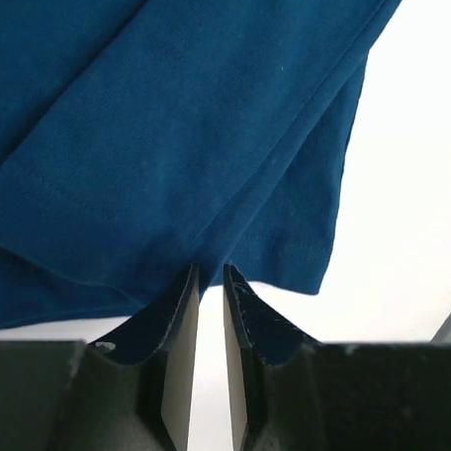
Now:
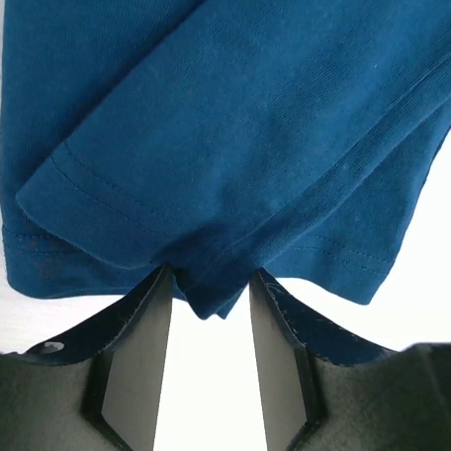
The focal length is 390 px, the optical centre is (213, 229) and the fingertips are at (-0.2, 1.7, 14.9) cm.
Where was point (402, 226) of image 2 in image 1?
[332, 213]
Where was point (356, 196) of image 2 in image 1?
[288, 191]
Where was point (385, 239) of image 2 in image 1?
[320, 229]
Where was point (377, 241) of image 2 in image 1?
[314, 232]
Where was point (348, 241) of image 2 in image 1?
[289, 236]
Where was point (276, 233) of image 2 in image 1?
[222, 232]
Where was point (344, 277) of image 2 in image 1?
[291, 270]
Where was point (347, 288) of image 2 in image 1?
[295, 281]
